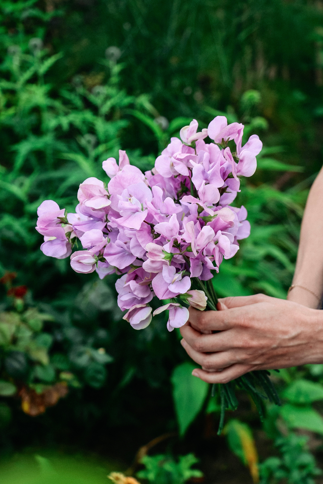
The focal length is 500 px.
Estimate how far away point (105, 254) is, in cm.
43.3
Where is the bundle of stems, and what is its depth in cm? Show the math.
Pixel: (243, 382)
Opposite edges: (195, 277), (261, 418)
Apparent size = √((261 − 195)² + (418 − 277)²) = 156 px
Real size ≈ 16.6 cm
Distance = focal length × real size ÷ apparent size = 500 × 16.6 ÷ 156 = 53.2 cm
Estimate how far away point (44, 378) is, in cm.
71.5
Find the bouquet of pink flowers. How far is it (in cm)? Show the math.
Pixel: (164, 230)
Opposite edges: (171, 140), (220, 426)
Apparent size = √((220 − 171)² + (426 − 140)²) = 290 px
Real size ≈ 25.3 cm
Distance = focal length × real size ÷ apparent size = 500 × 25.3 ÷ 290 = 43.6 cm
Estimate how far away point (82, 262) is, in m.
0.435
